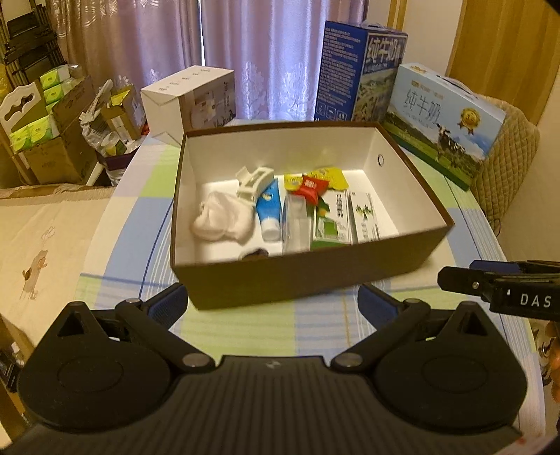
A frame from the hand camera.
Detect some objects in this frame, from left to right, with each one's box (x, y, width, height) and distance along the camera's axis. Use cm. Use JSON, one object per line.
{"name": "brown open box", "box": [101, 85, 45, 56], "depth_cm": 87.0}
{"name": "yellow packet", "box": [111, 90, 19, 16], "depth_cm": 84.0}
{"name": "white cardboard box", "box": [141, 65, 95, 82], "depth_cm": 48.3}
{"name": "brown open box", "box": [170, 121, 283, 188], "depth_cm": 37.7}
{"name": "white cloth", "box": [192, 191, 62, 52], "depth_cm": 37.4}
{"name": "white plastic clip", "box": [236, 167, 38, 39], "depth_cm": 43.8}
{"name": "blue tube", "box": [256, 178, 25, 64], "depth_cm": 43.2}
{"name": "clear plastic container", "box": [281, 193, 29, 61], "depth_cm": 35.7}
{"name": "yellow packet", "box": [284, 174, 19, 17], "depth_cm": 44.5}
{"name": "red candy packet", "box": [292, 175, 37, 31], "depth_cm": 40.5}
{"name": "yellow packet", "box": [306, 167, 43, 24], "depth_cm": 44.8}
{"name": "green and white box", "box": [311, 190, 41, 60], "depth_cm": 38.7}
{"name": "blue milk carton box", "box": [314, 21, 93, 101], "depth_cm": 39.7}
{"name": "green and white box", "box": [350, 191, 29, 52], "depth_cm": 39.9}
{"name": "blue milk carton box", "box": [384, 63, 121, 127], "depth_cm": 48.1}

